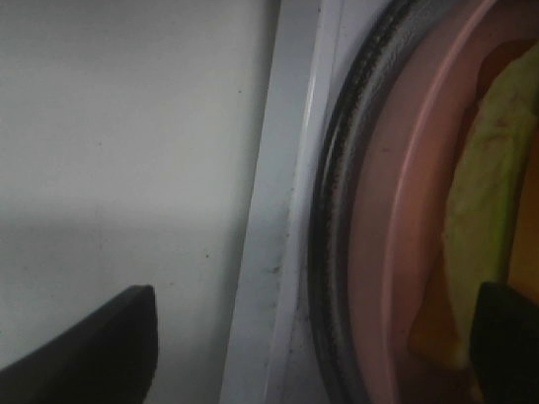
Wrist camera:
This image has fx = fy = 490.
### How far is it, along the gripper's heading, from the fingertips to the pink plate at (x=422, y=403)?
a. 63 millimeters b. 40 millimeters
b.

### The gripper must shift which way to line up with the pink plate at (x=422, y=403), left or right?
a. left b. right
b.

